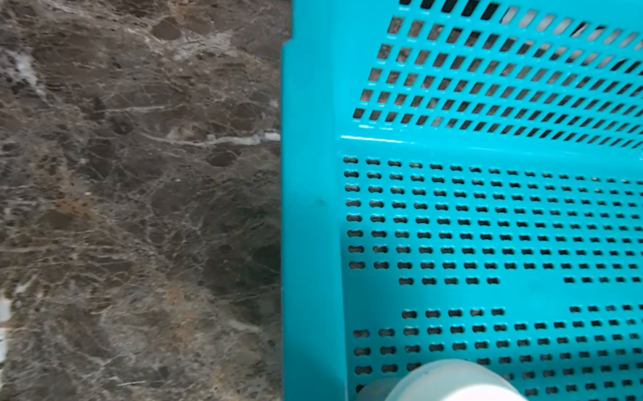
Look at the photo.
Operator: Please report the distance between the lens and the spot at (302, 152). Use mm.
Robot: The spot at (302, 152) sits about 102 mm away.
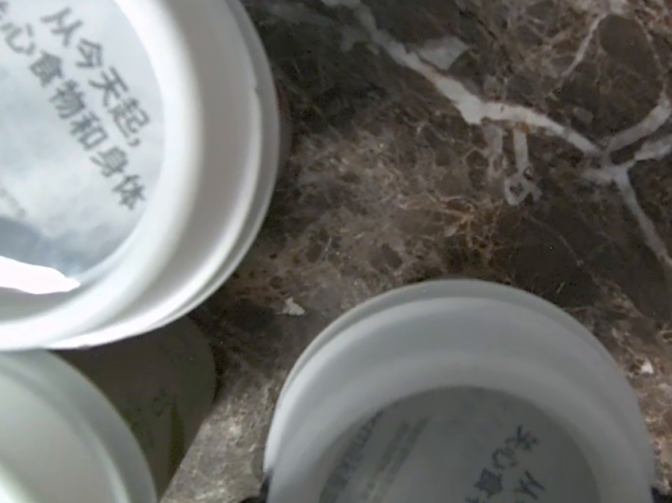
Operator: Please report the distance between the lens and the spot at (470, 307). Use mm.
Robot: The spot at (470, 307) sits about 89 mm away.
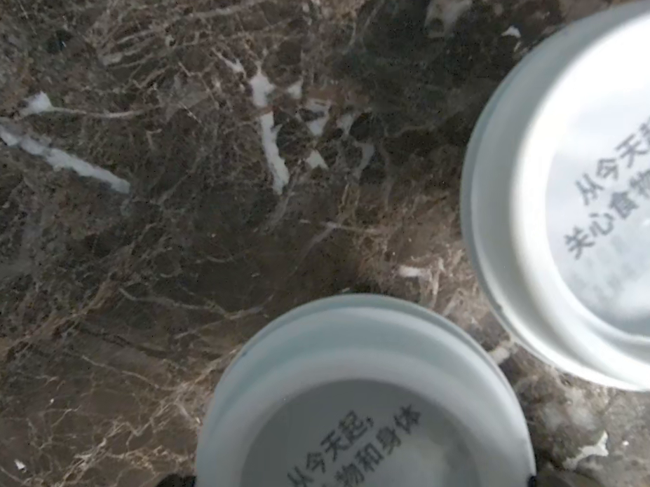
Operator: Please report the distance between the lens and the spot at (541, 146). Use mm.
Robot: The spot at (541, 146) sits about 80 mm away.
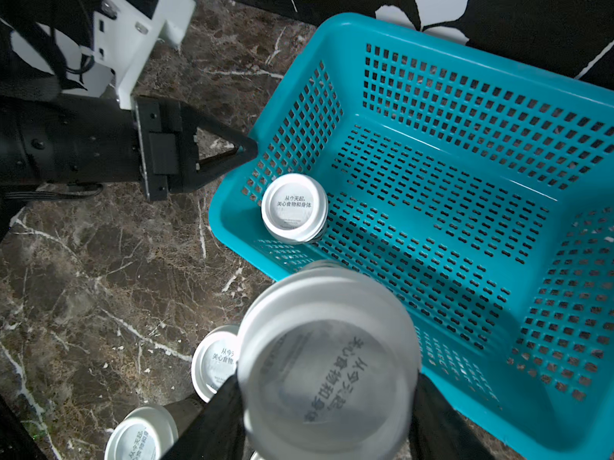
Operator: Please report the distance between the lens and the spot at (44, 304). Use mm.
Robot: The spot at (44, 304) sits about 429 mm away.
